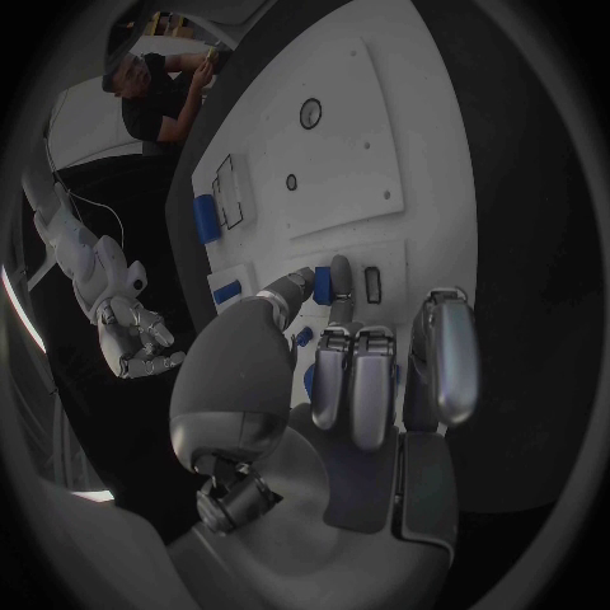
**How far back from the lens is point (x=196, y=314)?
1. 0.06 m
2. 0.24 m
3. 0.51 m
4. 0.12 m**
3

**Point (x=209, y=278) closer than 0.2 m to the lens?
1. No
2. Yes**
1

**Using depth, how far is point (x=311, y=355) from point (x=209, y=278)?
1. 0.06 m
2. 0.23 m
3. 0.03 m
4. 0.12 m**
2

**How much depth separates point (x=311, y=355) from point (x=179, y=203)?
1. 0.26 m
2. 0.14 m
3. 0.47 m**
2

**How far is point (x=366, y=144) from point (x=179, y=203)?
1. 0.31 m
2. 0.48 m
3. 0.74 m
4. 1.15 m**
2

